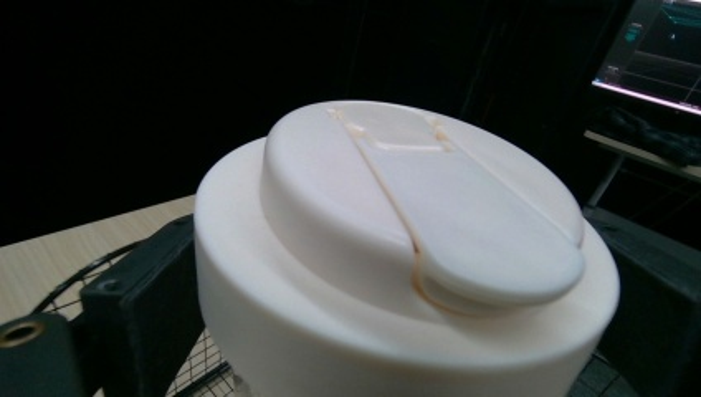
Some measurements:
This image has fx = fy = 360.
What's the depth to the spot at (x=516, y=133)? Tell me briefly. Roughly 1.42 m.
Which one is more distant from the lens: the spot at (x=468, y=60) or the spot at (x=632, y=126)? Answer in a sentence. My answer is the spot at (x=468, y=60).
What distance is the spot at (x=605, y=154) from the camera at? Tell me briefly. Somewhere near 1.50 m.
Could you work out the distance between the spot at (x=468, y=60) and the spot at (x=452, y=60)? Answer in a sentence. It's about 0.06 m.
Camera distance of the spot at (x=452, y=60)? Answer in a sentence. It's roughly 1.34 m from the lens.
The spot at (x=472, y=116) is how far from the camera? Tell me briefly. Roughly 1.50 m.
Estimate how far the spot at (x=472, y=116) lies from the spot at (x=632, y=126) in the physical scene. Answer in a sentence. They're about 0.55 m apart.
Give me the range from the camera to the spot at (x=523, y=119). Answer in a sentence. That's 1.38 m.
